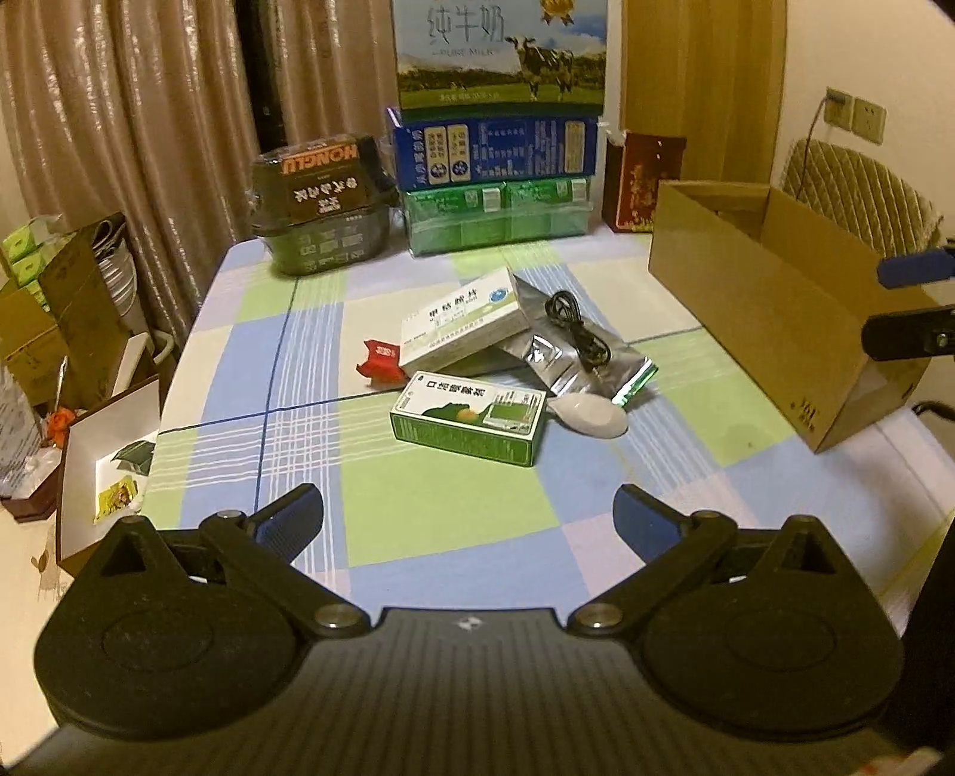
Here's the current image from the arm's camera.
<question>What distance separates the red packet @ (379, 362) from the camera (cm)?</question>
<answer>40.2cm</answer>
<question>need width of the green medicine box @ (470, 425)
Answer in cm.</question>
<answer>6.2cm</answer>
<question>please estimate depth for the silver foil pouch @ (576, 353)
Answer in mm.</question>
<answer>370mm</answer>
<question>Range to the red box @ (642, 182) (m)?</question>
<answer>0.579m</answer>
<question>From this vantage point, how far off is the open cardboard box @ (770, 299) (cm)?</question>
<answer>33.8cm</answer>
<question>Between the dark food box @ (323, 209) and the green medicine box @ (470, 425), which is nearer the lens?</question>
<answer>the green medicine box</answer>
